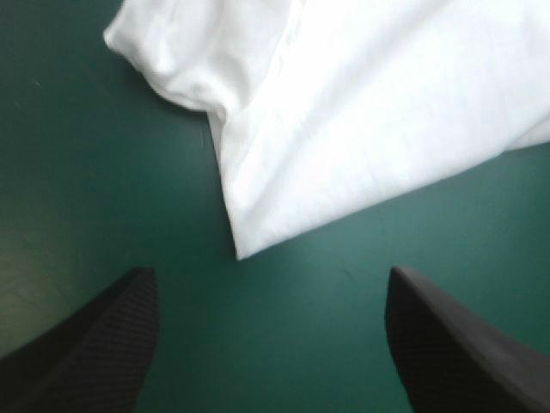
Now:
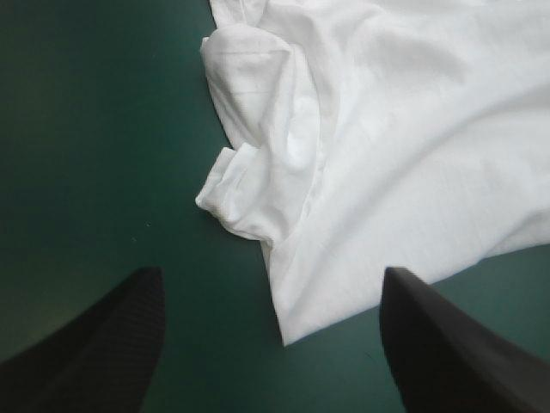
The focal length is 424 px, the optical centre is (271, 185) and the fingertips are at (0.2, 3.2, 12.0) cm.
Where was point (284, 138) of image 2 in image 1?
out of view
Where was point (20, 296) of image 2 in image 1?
out of view
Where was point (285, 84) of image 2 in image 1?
out of view
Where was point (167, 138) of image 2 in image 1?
out of view
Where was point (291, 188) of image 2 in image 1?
[257, 22]
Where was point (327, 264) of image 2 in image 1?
[302, 150]
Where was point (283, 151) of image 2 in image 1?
out of view
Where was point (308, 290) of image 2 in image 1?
[275, 184]
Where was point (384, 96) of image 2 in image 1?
out of view
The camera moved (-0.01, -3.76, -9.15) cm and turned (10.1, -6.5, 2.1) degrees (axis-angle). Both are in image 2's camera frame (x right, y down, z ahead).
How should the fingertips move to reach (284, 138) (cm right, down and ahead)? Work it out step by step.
In image 1: out of view, so can't triangulate
Estimated depth ≈ 29.1 cm
Right of the camera = (x - centre x) × depth / focal length = (284 - 271) × 29.1 / 424 = 0.9 cm
Down from the camera = (y - centre y) × depth / focal length = (138 - 185) × 29.1 / 424 = -3.2 cm
Offset = (right, down, depth) - fingertips = (0.9, -3.2, 29.1) - (0.2, 3.2, 12.0) = (0.7, -6.4, 17.1) cm
If I closed now, would that point be between the fingertips? no
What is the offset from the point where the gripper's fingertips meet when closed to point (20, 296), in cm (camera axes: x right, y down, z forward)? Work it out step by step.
In image 1: out of view, so can't triangulate
Estimated depth ≈ 29.2 cm
Right of the camera ≈ -17.1 cm
Down from the camera ≈ 7.6 cm
Offset = (right, down, depth) - fingertips = (-17.1, 7.6, 29.2) - (0.2, 3.2, 12.0) = (-17.3, 4.4, 17.2) cm
If I closed now, would that point be between the fingertips? no
